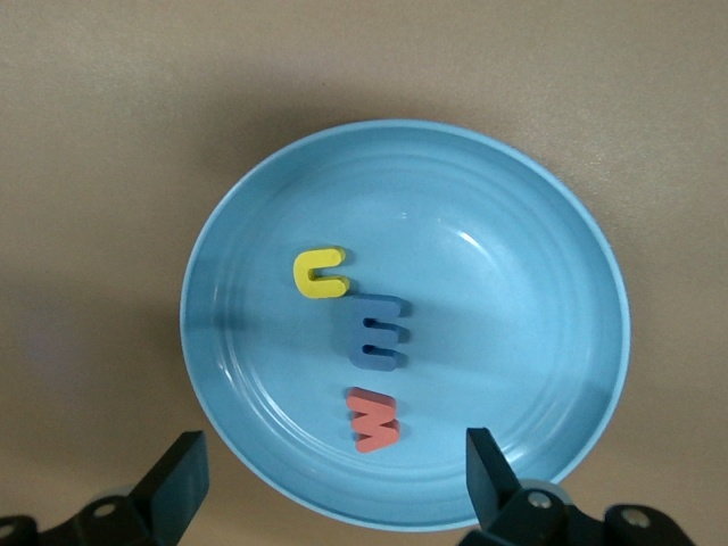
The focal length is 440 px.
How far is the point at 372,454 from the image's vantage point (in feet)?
0.76

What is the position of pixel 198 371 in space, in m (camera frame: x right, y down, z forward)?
(-0.082, 0.047, 0.213)

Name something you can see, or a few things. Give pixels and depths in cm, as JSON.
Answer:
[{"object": "blue plate", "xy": [512, 284], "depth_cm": 20.0}]

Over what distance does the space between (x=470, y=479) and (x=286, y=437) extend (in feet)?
0.39

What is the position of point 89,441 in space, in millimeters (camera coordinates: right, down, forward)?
(-168, 102, 265)

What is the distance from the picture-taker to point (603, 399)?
187 mm

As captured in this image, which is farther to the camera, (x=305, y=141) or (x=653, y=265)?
(x=653, y=265)

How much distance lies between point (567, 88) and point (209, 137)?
0.16m

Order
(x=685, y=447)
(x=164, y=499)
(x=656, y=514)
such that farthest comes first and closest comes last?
1. (x=685, y=447)
2. (x=164, y=499)
3. (x=656, y=514)

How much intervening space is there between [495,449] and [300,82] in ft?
0.54

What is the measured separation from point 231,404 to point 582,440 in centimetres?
16.7

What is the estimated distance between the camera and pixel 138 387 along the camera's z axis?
249 mm

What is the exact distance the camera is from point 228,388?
222mm

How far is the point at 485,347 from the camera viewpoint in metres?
0.21

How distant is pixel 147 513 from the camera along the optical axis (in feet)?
0.36

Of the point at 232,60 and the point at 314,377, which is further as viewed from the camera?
the point at 314,377

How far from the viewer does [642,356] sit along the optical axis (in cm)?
20.4

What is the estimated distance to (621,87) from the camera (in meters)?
0.17
